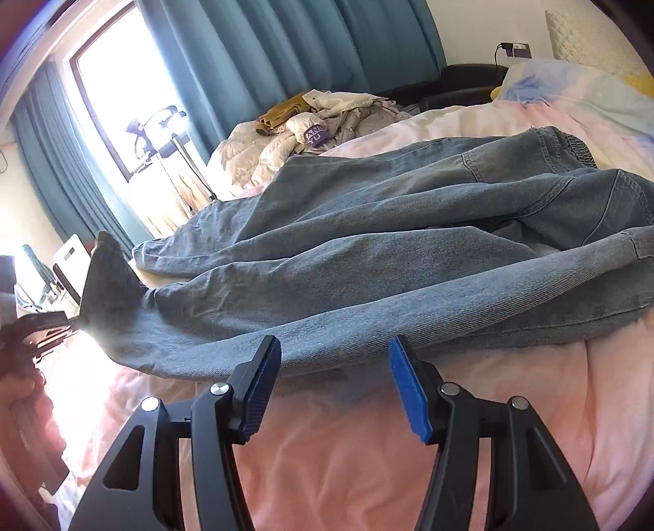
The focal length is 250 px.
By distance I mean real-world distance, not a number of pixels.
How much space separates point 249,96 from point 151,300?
4.299 ft

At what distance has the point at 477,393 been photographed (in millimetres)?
133

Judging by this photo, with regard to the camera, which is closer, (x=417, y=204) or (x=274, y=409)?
(x=274, y=409)

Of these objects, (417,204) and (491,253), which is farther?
(417,204)

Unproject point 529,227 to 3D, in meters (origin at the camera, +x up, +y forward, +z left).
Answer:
(0.050, 0.203, -0.209)

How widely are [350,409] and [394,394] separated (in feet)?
0.113

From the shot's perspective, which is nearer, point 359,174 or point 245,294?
point 245,294

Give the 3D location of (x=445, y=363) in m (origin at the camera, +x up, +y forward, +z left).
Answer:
(-0.063, 0.159, -0.081)

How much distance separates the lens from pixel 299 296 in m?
0.238

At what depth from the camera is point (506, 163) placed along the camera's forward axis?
247 mm

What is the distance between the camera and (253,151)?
965 mm

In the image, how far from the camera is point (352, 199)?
12.44 inches

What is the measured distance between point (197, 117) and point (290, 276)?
1.398m

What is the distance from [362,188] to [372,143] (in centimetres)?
21.6

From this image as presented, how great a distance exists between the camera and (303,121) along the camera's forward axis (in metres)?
0.851

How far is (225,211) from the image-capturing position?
470 millimetres

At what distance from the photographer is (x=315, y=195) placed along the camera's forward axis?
38.1 centimetres
